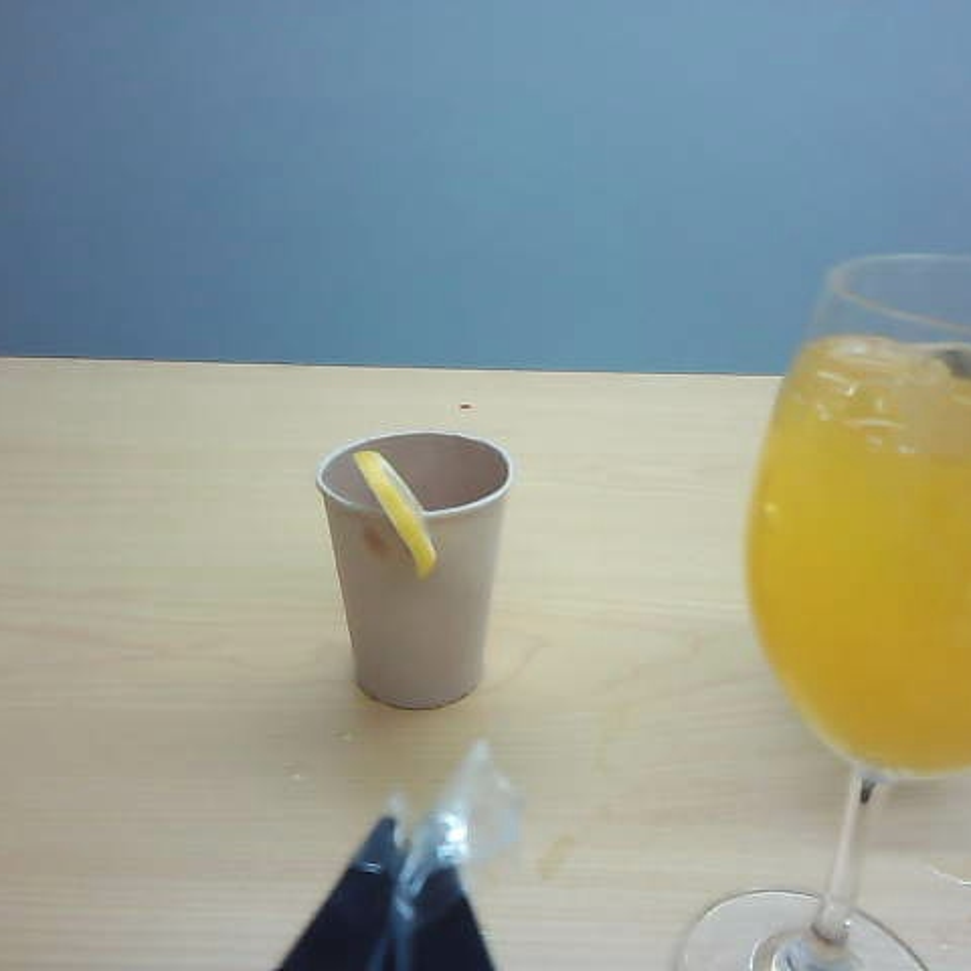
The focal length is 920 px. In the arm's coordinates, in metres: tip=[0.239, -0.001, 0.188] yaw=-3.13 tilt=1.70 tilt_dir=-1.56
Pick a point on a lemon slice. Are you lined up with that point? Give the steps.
Lemon slice: at (399, 506)
Where the gripper would land if lowered vertically: below the picture
Error right in the picture ≈ -0.023 m
Error up in the picture ≈ 0.191 m
Picture right, in the arm's axes = (cos(yaw), sin(yaw)) = (cos(-3.13), sin(-3.13)) = (-1.000, -0.012)
Picture up, in the arm's axes = (-sin(yaw), cos(yaw)) = (0.012, -1.000)
Move = error right × picture right + error up × picture up = -0.023 × (-1.000, -0.012) + 0.191 × (0.012, -1.000) = (0.025, -0.191) m
New position = tip + move = (0.239, -0.001) + (0.025, -0.191) = (0.264, -0.192) m
Distance to move = √(0.025² + (-0.191)²) = 0.193 m
Lined up (within 0.02 m)? 0.193 ≥ 0.02, so no
